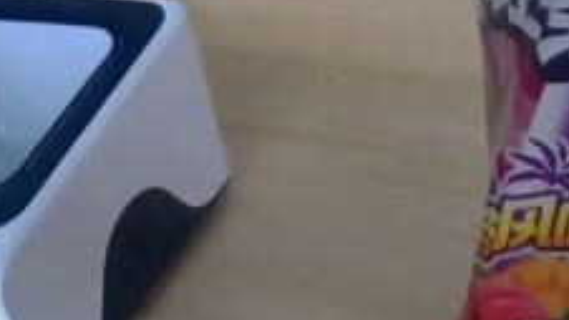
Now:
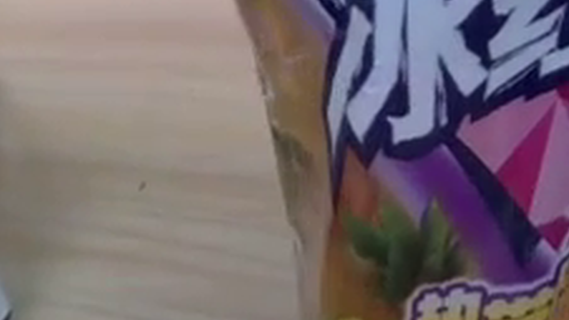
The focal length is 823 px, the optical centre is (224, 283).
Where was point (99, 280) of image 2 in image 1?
[300, 156]
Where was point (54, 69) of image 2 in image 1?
out of view
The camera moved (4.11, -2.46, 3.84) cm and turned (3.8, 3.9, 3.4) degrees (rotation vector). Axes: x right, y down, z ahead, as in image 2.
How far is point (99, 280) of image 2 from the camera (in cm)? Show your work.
Same point in image 1: (300, 156)
Lens distortion: small
Corrected for the turn = (300, 156) rotated by (-3.8, -3.9, -3.4) degrees = (237, 209)
Shift in x = 237 − 99 = 138 px
Pixels from centre = 237 − 224 = 13 px
Depth = (focal length × move right − pixels from centre × move ahead) / shift = (823 × 4.11 − 13 × 3.84) / 138 = (3382.53 − 49.92) / 138 = 3332.61 / 138 = 24.1 cm
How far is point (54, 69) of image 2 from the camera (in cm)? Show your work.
Same point in image 1: out of view, so can't triangulate
Estimated depth ≈ 34.2 cm
